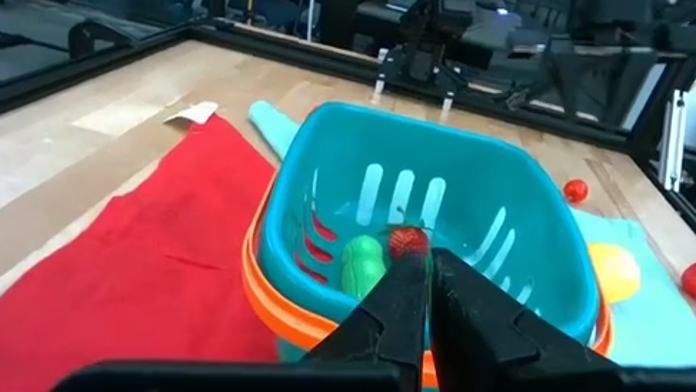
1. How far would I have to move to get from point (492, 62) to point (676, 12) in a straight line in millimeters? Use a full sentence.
Point (492, 62) and point (676, 12) are 372 millimetres apart.
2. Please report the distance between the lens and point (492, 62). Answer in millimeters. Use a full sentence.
The camera sees point (492, 62) at a depth of 940 millimetres.
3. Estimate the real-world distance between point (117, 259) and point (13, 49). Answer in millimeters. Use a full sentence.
A string stretched from point (117, 259) to point (13, 49) would measure 2974 millimetres.
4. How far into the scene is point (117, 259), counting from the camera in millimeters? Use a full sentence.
The distance from the camera to point (117, 259) is 289 millimetres.
